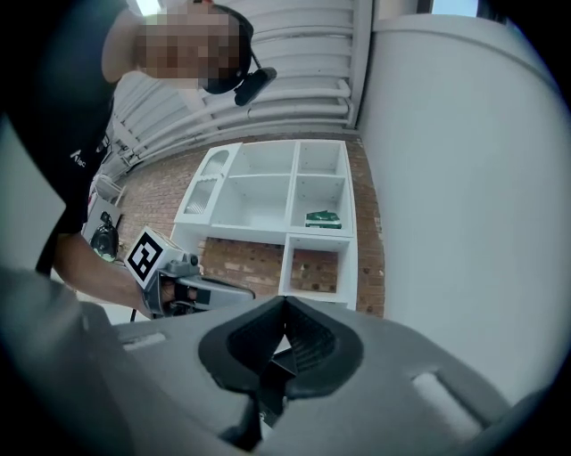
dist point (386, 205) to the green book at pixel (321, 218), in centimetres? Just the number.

56.4

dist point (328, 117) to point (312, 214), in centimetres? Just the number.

133.3

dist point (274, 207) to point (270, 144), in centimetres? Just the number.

45.9

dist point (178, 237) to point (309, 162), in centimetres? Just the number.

105.4

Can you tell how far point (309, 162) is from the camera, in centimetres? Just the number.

96.8

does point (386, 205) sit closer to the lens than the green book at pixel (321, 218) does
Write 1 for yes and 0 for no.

0

